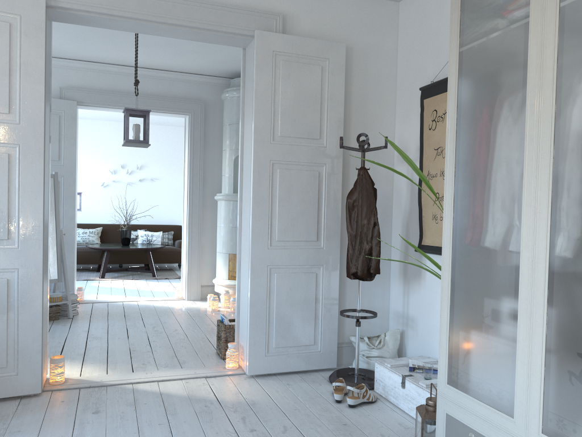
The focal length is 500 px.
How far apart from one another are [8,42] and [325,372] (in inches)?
113

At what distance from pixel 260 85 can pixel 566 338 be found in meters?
2.72

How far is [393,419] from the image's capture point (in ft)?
9.23

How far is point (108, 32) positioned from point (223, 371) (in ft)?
11.2

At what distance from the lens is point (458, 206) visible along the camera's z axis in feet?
15.1

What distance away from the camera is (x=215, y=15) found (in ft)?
10.9

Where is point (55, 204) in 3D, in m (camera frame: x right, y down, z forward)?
(-2.42, -0.24, 5.19)

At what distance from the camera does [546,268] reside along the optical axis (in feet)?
5.23

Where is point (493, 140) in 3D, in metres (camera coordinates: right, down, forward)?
(1.75, -0.75, 4.36)

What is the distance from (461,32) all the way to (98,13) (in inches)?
140

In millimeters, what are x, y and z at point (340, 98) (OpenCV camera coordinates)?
(354, -923, 3591)

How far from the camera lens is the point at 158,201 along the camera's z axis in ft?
33.0

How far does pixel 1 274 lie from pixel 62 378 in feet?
2.57

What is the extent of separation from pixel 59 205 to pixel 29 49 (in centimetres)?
314

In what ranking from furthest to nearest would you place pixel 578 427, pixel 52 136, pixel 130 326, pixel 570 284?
1. pixel 52 136
2. pixel 130 326
3. pixel 570 284
4. pixel 578 427

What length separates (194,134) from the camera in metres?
6.28

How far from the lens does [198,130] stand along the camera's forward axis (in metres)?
6.29

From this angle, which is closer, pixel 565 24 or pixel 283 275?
pixel 283 275

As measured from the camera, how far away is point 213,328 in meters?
4.89

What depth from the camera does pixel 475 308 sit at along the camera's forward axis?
4.28 meters

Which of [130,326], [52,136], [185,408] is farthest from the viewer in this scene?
[52,136]

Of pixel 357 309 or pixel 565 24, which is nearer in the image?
pixel 357 309

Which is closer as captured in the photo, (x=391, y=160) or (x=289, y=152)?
(x=289, y=152)
